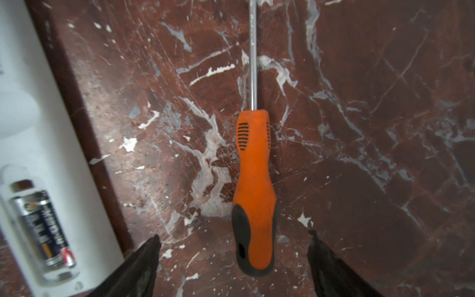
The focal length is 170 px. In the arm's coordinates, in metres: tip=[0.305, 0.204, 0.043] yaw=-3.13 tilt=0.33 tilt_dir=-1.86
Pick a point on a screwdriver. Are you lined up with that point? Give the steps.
Screwdriver: at (253, 214)
Where the gripper would land: (225, 213)
Error right in the image ≈ 0.015 m
Error up in the image ≈ 0.014 m
Image right, in the arm's axes = (cos(yaw), sin(yaw)) = (cos(-3.13), sin(-3.13)) = (-1.000, -0.012)
Image up, in the arm's axes = (-sin(yaw), cos(yaw)) = (0.012, -1.000)
Move = error right × image right + error up × image up = 0.015 × (-1.000, -0.012) + 0.014 × (0.012, -1.000) = (-0.015, -0.014) m
Target = tip + move = (0.305, 0.204) + (-0.015, -0.014) = (0.290, 0.190) m
Distance to move = √((-0.015)² + (-0.014)²) = 0.021 m
Lined up (within 0.02 m)? 0.021 ≥ 0.02, so no
